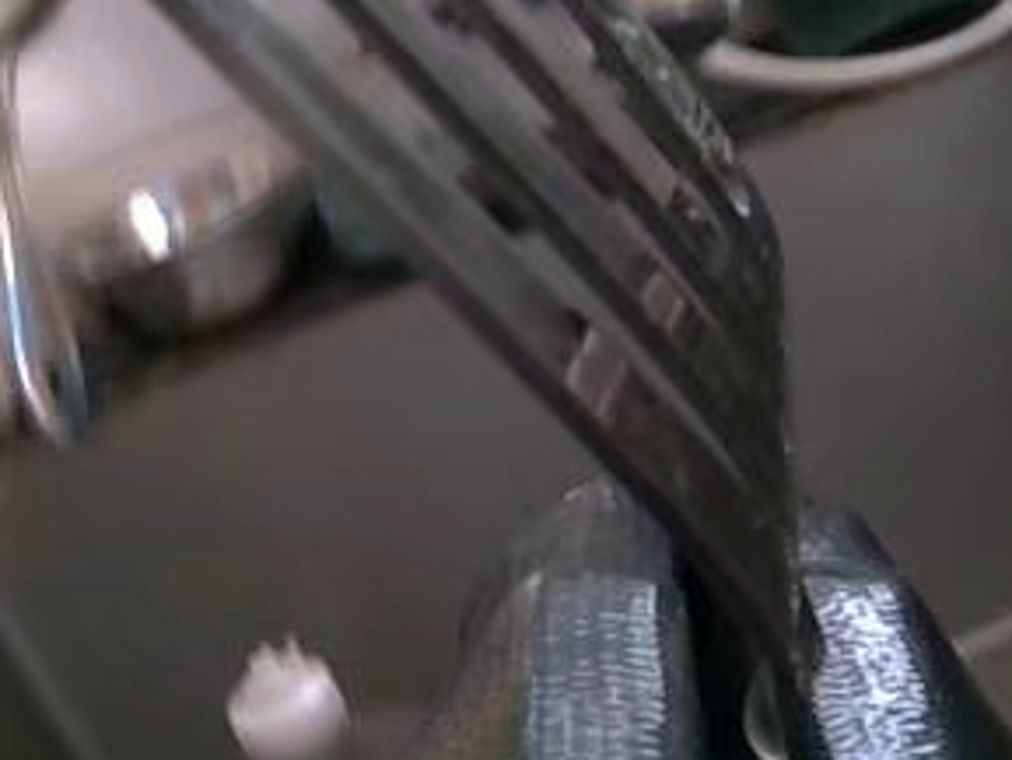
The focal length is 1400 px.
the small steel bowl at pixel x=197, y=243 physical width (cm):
7.4
